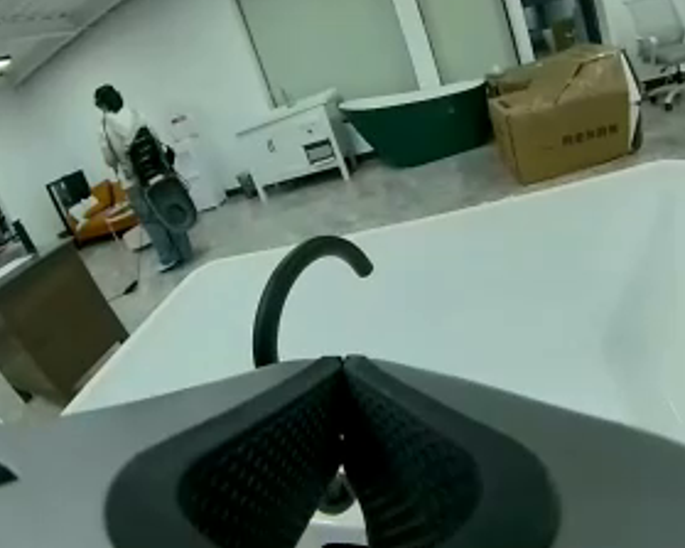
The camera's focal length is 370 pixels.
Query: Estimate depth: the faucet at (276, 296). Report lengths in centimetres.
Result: 33.3 cm
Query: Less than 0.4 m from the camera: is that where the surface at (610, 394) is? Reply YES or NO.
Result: NO
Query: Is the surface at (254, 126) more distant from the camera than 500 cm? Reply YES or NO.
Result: NO
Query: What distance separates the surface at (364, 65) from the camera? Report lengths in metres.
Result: 3.158 m
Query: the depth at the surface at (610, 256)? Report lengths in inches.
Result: 31.0 in
